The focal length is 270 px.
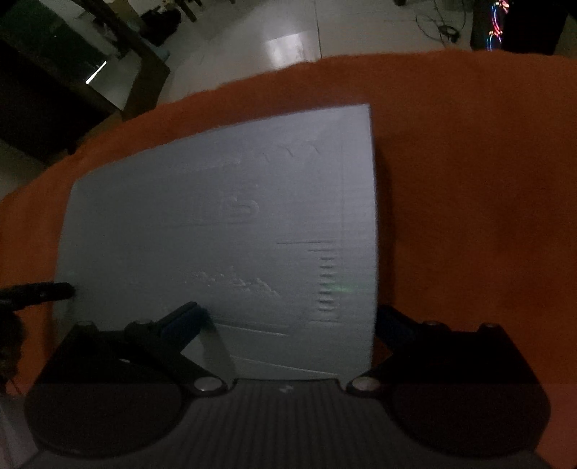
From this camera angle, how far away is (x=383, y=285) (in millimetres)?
159

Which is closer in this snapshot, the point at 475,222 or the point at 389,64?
the point at 475,222

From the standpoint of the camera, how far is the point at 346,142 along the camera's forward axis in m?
0.126

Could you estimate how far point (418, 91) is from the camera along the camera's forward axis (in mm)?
173

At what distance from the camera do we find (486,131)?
0.145 meters

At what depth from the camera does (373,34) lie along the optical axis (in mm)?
818

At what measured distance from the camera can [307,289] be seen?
120mm

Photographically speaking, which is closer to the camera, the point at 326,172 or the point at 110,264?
the point at 326,172

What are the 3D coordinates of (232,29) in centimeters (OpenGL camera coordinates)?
(-37.0, 135.3, -121.6)

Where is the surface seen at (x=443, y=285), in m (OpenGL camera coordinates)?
(0.092, -0.023, -0.143)

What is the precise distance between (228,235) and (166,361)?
0.270ft

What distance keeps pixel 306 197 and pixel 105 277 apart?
16.5 cm

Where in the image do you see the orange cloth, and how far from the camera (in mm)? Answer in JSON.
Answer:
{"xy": [469, 198], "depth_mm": 146}

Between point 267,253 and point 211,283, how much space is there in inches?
1.40

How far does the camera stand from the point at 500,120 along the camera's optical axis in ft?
0.464

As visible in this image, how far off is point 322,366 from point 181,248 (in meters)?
0.101

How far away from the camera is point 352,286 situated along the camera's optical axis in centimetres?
11.3

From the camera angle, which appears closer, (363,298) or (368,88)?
(363,298)
